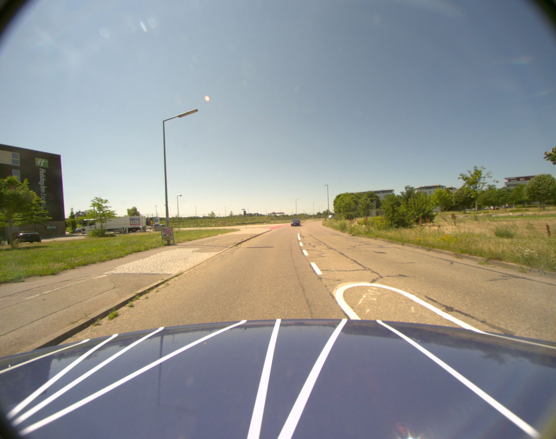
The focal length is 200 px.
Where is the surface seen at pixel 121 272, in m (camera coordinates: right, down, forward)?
(-5.30, 1.72, 6.56)

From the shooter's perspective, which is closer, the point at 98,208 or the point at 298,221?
the point at 98,208

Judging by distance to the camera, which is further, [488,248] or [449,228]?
[449,228]

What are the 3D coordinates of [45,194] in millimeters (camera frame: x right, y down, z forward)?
(-44445, -5119, 37084)

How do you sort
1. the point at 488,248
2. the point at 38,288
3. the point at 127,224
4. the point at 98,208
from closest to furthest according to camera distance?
1. the point at 38,288
2. the point at 488,248
3. the point at 98,208
4. the point at 127,224

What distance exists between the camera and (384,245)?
37.2ft

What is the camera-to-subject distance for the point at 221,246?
11993 millimetres

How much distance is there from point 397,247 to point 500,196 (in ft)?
249

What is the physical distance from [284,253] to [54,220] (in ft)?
172

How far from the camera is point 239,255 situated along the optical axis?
9.32 m

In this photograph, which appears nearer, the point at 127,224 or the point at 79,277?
the point at 79,277

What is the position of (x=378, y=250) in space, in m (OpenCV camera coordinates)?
(4.98, 1.45, 9.82)

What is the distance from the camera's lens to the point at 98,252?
1094 cm

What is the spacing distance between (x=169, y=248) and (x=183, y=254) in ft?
9.04

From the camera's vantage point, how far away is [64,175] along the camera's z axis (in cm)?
3973

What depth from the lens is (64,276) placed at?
6292 millimetres

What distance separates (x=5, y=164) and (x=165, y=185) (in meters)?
44.9

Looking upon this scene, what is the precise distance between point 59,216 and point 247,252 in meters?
50.6

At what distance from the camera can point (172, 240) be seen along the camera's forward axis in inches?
540

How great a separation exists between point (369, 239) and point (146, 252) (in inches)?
559

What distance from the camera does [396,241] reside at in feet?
35.8

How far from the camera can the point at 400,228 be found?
1468 cm

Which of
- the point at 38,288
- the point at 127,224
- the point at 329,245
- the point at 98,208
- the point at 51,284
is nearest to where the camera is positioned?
the point at 38,288
